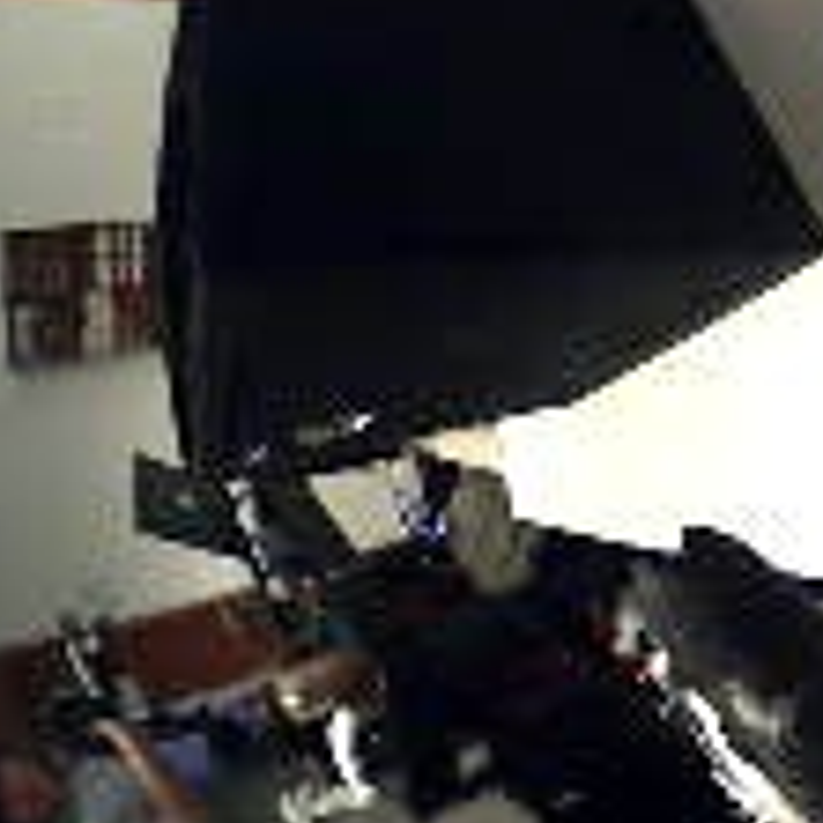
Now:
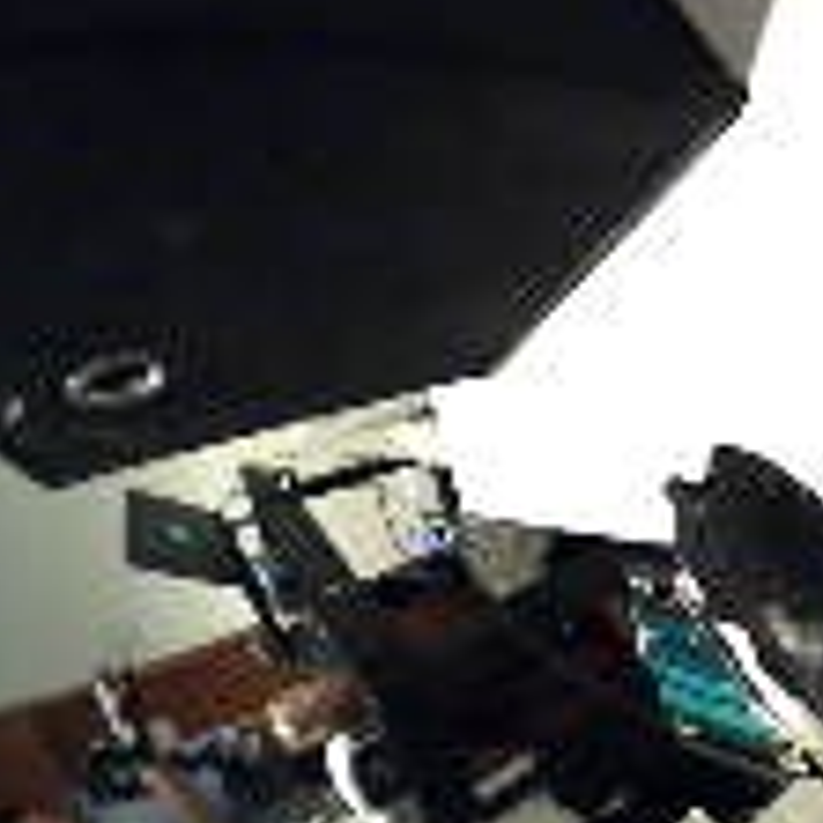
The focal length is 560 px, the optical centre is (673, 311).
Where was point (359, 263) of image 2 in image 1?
[547, 352]
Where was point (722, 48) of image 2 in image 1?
[811, 198]
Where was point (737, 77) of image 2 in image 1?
[820, 229]
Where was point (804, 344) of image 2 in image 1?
out of view
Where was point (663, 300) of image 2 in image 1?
[737, 378]
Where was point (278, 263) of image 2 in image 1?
[501, 356]
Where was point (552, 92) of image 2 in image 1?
[721, 265]
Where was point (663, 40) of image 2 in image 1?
[777, 202]
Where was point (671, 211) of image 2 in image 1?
[753, 313]
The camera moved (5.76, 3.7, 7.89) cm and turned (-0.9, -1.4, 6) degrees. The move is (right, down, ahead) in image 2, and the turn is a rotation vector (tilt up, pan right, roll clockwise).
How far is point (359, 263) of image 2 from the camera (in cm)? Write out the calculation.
In image 1: (547, 352)
Lens distortion: too large to triangulate
Depth ≈ 17.5 cm
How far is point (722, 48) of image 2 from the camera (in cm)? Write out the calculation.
In image 1: (811, 198)
Lens distortion: too large to triangulate
Depth ≈ 22.4 cm
